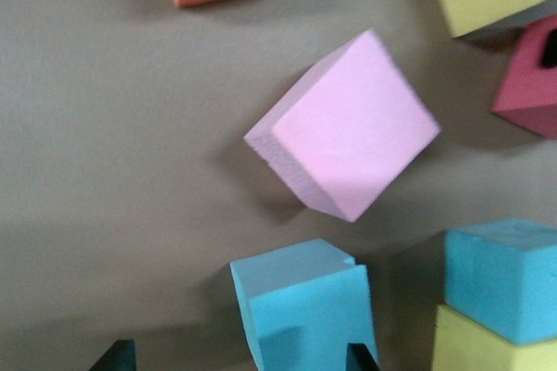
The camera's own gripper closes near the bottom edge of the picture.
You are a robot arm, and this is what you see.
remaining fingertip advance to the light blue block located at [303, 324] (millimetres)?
approx. 14 millimetres
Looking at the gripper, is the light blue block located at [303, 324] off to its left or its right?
right
